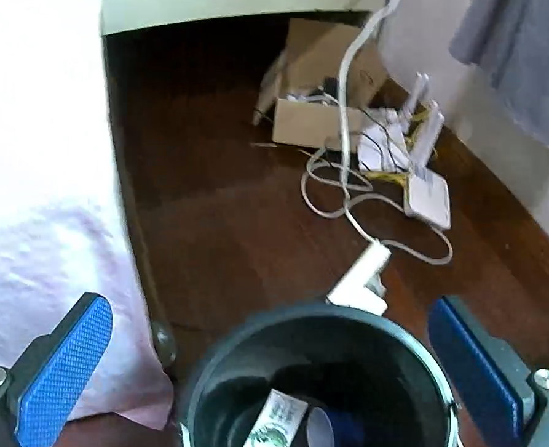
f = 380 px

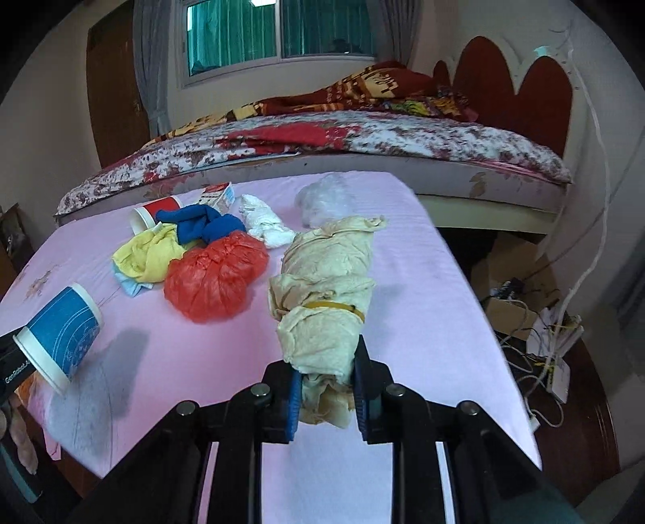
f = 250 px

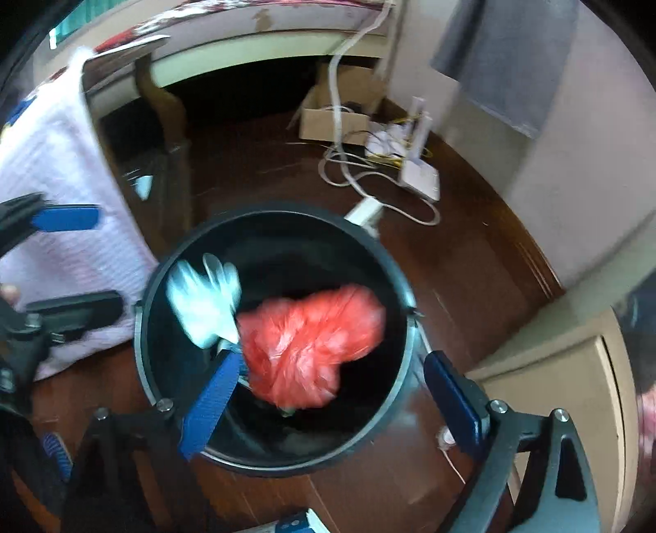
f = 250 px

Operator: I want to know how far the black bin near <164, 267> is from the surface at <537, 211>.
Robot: About 29.0 inches apart.
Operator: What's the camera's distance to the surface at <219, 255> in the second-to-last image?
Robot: Somewhere near 8.3 inches.
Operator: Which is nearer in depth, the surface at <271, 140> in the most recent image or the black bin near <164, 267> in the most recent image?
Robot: The black bin near <164, 267> in the most recent image is nearer the lens.
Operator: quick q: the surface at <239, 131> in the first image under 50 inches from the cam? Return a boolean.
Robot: true
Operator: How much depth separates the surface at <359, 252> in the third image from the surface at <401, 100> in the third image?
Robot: 19.2 inches farther.
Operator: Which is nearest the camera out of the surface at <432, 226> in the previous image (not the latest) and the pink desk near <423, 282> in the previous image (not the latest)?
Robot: The pink desk near <423, 282> in the previous image (not the latest) is closest.
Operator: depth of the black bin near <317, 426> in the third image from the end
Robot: Maybe 18.3 inches.
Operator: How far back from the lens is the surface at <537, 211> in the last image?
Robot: It's about 17.8 inches away.
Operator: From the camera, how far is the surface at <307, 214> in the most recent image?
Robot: Looks like 9.3 inches.
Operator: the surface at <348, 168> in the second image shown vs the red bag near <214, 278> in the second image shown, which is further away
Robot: Looks like the surface at <348, 168> in the second image shown.
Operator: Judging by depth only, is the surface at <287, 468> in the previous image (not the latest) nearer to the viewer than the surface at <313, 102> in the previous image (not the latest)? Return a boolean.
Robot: true
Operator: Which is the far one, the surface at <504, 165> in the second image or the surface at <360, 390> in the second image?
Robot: I'd go with the surface at <504, 165> in the second image.
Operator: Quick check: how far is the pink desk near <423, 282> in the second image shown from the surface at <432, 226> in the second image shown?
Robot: Estimated: 4.9 inches.
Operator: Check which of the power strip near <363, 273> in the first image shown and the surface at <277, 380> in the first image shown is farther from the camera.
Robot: The farther one is the power strip near <363, 273> in the first image shown.
